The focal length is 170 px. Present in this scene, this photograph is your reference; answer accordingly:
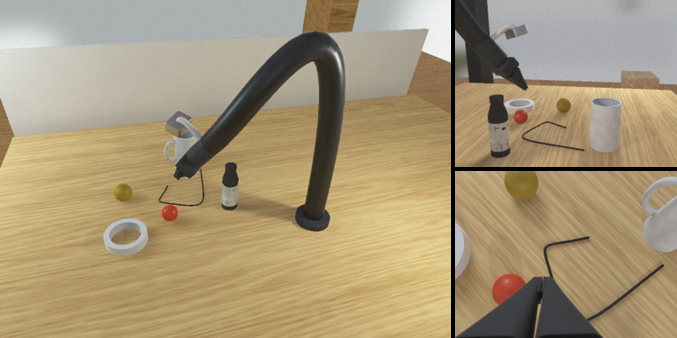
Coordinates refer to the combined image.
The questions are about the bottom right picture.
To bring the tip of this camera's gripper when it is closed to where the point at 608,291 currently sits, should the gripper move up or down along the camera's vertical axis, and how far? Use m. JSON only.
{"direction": "down", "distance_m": 0.033}

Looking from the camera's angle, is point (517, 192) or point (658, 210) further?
point (658, 210)

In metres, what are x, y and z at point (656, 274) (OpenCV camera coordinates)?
(0.147, 0.032, 0.281)

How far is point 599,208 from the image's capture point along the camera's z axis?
298mm

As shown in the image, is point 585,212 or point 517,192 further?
point 585,212

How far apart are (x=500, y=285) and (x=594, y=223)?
6.87 inches

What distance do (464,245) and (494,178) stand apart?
0.126 metres

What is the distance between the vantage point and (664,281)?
11.01 inches

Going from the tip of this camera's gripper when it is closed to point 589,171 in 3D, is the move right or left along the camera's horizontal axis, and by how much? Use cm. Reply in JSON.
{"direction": "right", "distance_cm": 6.0}

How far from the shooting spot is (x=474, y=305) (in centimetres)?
23.1

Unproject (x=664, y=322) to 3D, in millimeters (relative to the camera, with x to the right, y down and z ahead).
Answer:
(149, 103, 262)

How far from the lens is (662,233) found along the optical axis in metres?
0.258

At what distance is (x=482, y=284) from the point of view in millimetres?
239

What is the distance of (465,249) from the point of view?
0.752 ft

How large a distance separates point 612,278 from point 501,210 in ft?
0.665

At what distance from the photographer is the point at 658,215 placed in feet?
0.863

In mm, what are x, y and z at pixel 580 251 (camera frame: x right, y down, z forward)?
(23, -4, 272)

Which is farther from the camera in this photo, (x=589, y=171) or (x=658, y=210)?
(x=589, y=171)

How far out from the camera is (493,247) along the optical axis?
25.4cm

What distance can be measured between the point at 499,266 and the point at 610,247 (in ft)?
0.569

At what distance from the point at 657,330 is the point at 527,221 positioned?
25.6cm

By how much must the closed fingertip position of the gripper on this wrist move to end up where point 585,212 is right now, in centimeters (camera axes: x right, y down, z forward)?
(5.1, -9.2, 15.5)

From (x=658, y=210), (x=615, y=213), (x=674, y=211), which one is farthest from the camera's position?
(x=615, y=213)

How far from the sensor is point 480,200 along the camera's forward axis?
27.0 centimetres

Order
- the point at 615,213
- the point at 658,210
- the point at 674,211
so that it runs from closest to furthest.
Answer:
the point at 674,211 < the point at 658,210 < the point at 615,213

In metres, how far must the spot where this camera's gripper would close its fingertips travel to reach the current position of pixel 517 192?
0.163
